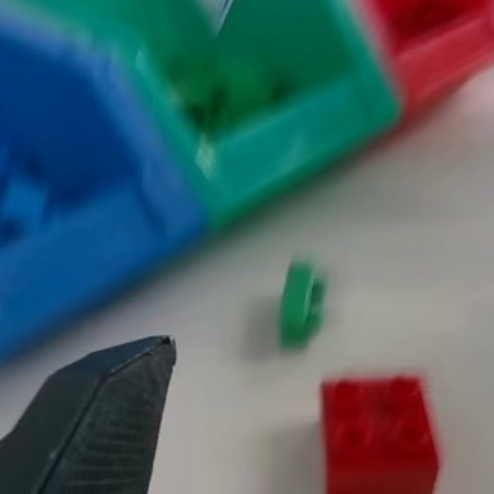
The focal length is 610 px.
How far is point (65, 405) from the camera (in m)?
0.070
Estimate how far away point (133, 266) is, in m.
0.201
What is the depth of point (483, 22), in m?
0.337
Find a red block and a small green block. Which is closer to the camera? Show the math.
Red block: pixel (382, 456), depth ~ 16.5 cm
Small green block: pixel (303, 294), depth ~ 21.7 cm
Comparison: 16.5 < 21.7
Closer: red block
